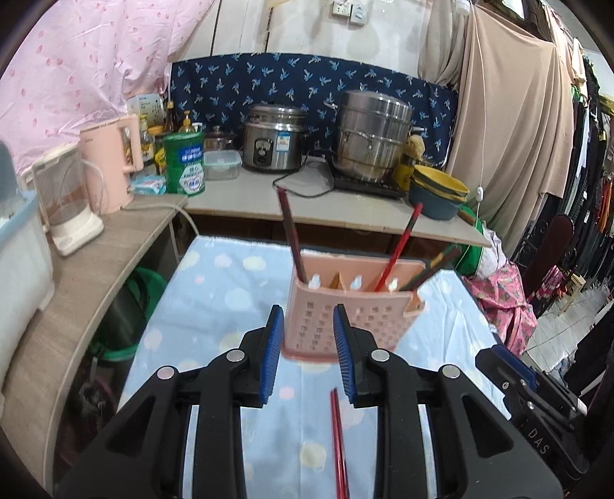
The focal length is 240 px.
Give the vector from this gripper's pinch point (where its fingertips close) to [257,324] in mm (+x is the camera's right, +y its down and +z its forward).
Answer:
(-77, 81, 216)

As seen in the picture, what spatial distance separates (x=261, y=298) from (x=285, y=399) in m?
0.179

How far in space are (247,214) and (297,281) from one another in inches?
16.36

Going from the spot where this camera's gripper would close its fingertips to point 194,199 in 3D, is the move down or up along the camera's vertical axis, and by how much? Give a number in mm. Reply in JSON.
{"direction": "up", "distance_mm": 180}

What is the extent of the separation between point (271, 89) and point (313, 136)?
12.24 inches

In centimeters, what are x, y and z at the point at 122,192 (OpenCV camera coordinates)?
(-49.2, -15.2, 47.3)

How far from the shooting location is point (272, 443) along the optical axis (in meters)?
0.206

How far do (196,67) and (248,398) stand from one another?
1.264 meters

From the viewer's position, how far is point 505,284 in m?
0.747

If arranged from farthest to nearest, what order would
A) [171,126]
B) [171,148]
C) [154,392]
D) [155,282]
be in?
1. [171,126]
2. [155,282]
3. [171,148]
4. [154,392]

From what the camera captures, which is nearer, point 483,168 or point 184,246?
point 184,246

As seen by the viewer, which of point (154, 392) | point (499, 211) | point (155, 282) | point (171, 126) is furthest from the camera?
point (499, 211)

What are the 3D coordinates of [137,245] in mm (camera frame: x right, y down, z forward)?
(-342, -7, 385)

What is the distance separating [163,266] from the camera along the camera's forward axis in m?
0.655

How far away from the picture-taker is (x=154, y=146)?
71.2cm

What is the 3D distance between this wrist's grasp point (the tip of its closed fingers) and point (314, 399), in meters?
0.210

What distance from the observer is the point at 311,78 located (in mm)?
857

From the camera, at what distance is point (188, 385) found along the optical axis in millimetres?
64

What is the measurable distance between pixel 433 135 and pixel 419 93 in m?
0.228

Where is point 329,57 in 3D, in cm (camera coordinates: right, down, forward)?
(10.1, -89.7, 83.0)

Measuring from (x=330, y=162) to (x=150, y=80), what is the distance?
92.3cm

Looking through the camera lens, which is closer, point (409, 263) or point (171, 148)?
point (409, 263)

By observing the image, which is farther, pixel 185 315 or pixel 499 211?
pixel 499 211

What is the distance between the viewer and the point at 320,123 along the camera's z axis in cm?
100.5

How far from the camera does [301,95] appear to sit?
90.9 centimetres

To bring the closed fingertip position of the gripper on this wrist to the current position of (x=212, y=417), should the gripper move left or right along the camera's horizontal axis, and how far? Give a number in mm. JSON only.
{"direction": "left", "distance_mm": 26}

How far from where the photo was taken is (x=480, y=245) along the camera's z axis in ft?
2.284
